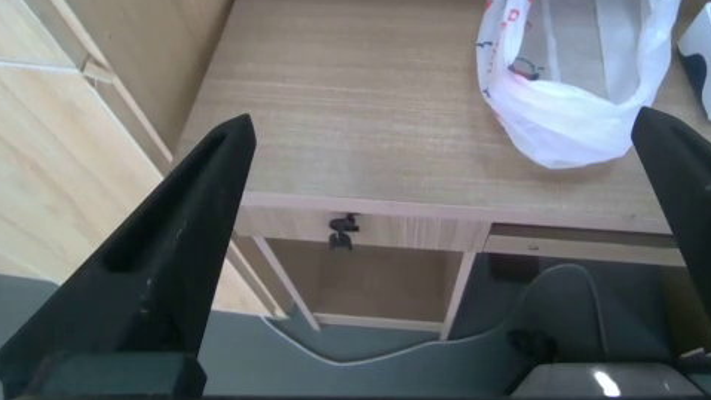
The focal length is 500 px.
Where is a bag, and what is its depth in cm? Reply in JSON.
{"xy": [582, 5], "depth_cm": 60.1}
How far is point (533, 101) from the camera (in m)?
0.422
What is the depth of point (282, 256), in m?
0.746
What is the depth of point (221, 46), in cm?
56.9
